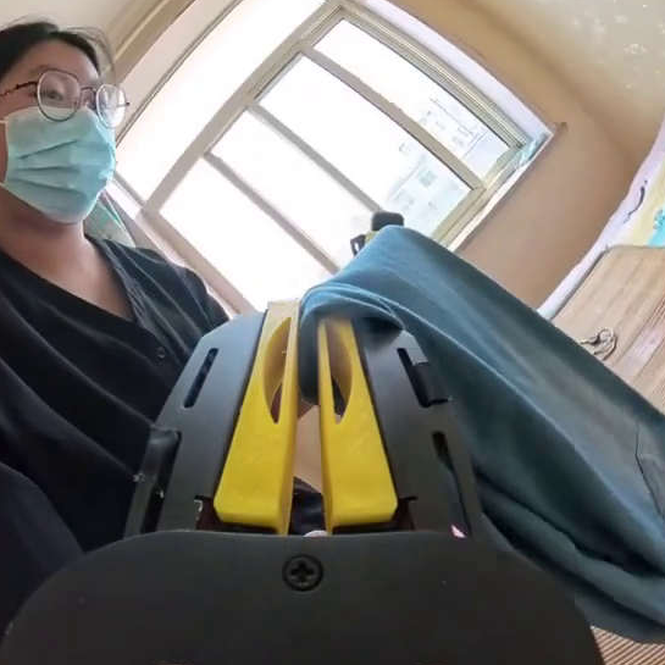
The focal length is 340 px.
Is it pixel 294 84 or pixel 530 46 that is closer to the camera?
pixel 530 46

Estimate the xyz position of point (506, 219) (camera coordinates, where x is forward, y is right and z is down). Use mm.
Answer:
(1451, 833, -517)

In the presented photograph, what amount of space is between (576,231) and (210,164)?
80.79 inches

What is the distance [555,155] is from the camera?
4.427 feet

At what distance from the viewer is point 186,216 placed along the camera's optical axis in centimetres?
191.1

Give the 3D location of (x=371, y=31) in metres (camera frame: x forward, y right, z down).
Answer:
(1.558, 0.281, -1.790)

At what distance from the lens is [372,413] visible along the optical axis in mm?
80

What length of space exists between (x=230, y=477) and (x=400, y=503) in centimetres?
3.5

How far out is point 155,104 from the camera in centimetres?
180.4

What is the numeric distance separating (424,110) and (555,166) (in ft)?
2.564

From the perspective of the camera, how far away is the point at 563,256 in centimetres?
142.4

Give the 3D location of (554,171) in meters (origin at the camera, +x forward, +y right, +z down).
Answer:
(1.365, 1.104, -0.755)

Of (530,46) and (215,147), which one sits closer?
(530,46)

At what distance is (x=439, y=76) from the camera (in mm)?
1572

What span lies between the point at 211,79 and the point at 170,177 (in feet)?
2.331

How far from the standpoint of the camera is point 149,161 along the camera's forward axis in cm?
188.8

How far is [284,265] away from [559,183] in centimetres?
152.3

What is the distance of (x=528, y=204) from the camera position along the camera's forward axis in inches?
55.82

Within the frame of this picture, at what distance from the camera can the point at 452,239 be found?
5.490 ft

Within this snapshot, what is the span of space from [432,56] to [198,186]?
5.269 ft

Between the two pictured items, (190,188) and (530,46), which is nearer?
(530,46)
